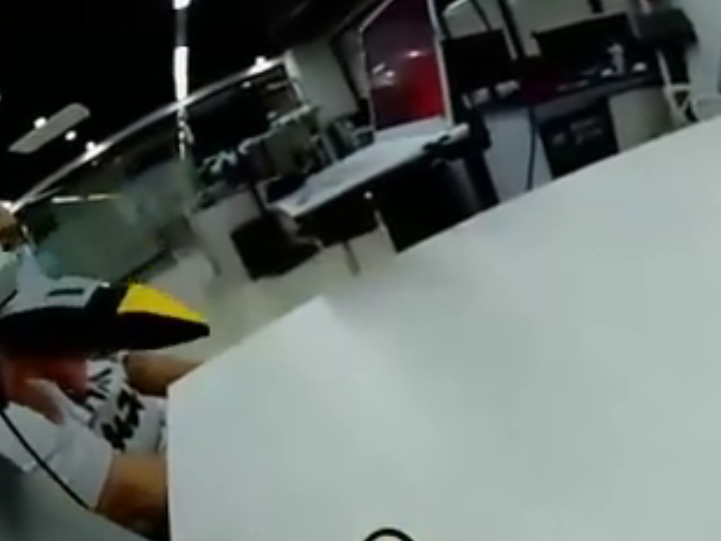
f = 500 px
> Pixel (x=638, y=176) is how far from the camera? No need to be exact.
0.6m
> Distance from camera: which is greater, pixel (x=386, y=127) or pixel (x=568, y=157)?
pixel (x=568, y=157)
> Distance of pixel (x=605, y=40) from the lens? No need to be exact.
2.1m
